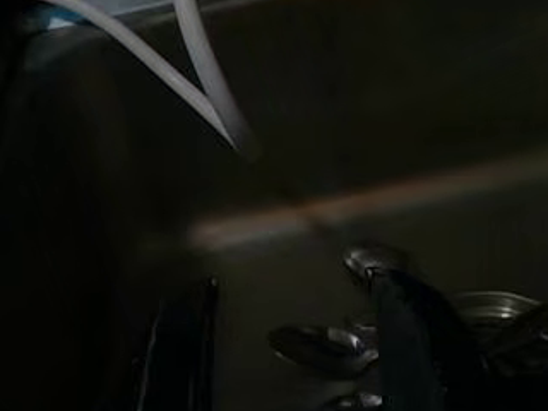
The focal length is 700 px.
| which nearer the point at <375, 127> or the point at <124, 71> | The point at <124, 71> |
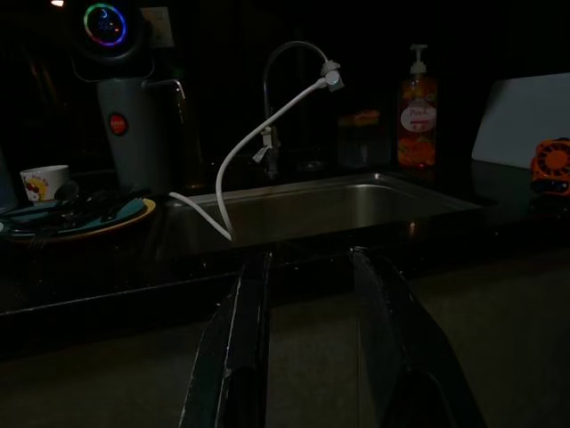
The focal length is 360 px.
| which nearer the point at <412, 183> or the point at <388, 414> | The point at <388, 414> |
